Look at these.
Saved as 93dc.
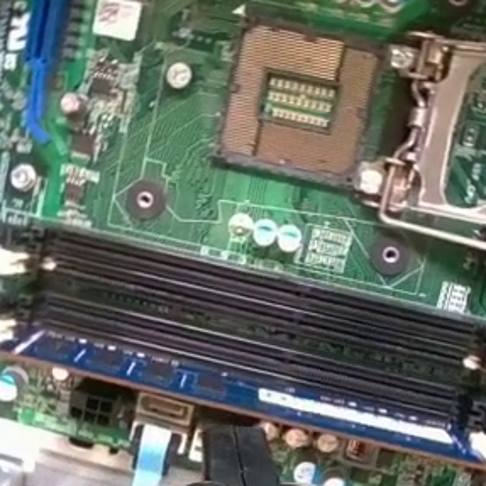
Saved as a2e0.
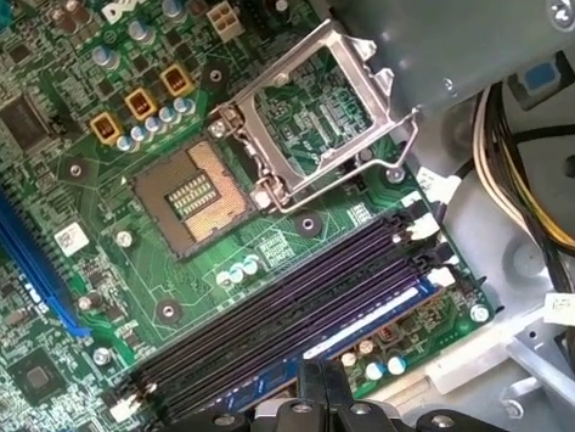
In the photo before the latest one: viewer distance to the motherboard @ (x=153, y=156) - 8 inches
